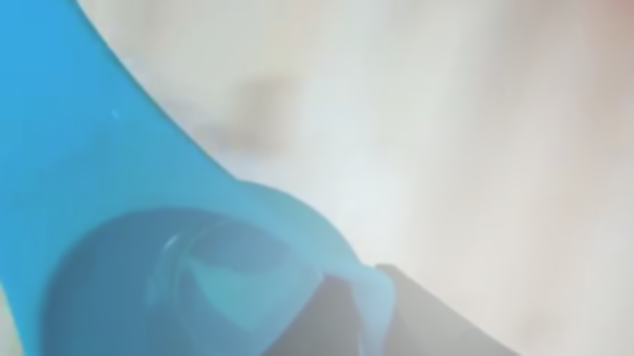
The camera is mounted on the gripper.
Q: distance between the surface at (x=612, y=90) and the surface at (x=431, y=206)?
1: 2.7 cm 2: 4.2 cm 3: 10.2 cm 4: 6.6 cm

3

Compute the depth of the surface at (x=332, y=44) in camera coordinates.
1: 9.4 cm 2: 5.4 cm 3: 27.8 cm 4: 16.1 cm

3

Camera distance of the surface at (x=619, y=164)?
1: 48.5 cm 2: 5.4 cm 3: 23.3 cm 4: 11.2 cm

3

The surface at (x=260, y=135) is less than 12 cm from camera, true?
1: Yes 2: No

2

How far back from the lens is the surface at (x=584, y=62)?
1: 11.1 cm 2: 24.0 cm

2

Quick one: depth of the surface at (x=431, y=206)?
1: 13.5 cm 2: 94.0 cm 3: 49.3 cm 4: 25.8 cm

4

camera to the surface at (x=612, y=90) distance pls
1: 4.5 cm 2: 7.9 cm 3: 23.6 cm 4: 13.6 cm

3

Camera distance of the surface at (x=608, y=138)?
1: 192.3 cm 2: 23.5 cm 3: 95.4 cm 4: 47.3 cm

2

